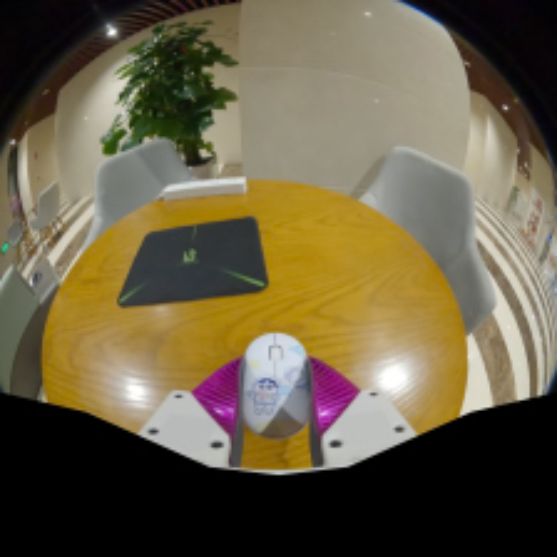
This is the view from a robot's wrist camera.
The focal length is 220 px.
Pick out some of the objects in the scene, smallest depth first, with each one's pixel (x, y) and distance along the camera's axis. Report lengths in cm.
- black mouse pad: [195, 262], 34.2 cm
- white box: [215, 187], 51.8 cm
- gray chair: [431, 200], 79.4 cm
- gray chair: [133, 180], 85.5 cm

